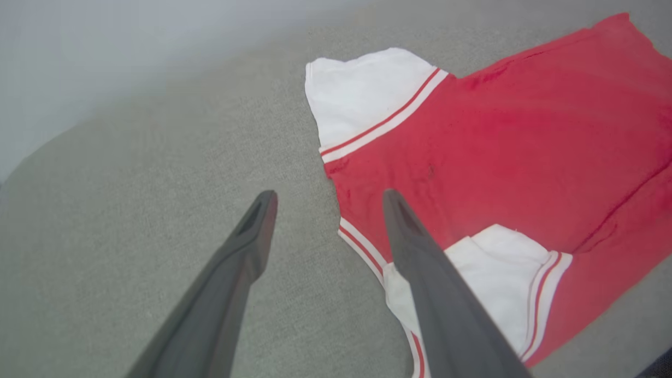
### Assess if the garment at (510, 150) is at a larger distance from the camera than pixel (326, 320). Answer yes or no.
yes

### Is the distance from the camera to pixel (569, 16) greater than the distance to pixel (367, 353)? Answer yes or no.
yes

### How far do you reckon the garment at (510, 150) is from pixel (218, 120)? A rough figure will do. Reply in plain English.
The vector from the garment at (510, 150) to pixel (218, 120) has a length of 33 cm.

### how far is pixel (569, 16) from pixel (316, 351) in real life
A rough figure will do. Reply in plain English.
Measured in 3D, the distance from pixel (316, 351) to pixel (569, 16) is 51 cm.

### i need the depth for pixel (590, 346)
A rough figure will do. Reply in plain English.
In camera coordinates, pixel (590, 346) has a depth of 22 cm.

